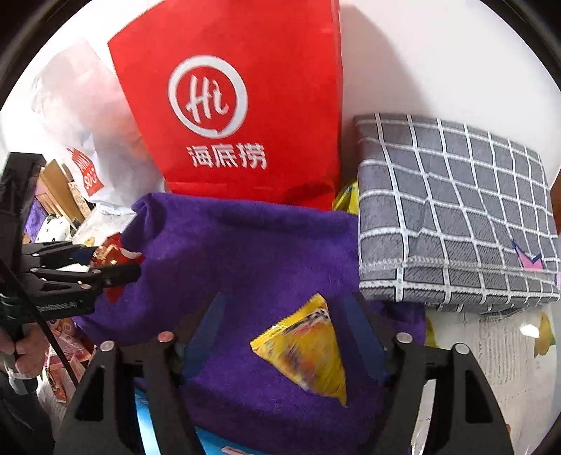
depth of the spot at <348, 238>: 20 cm
nearest pick (the spot at <190, 348>, the spot at <352, 230>): The spot at <190, 348>
the spot at <156, 302> depth from viewpoint: 20 cm
the spot at <380, 209> range from camera: 17 cm
viewer distance to the spot at <281, 137>: 17 cm
